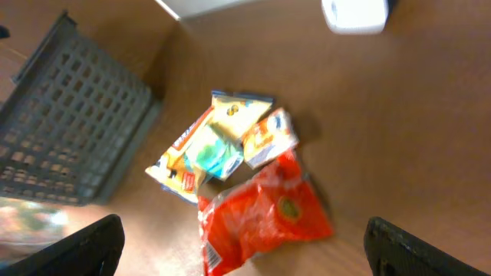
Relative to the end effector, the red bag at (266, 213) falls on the right.
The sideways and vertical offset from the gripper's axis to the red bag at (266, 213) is 2 cm right and 11 cm down.
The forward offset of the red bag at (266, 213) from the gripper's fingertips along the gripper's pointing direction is 13 cm.
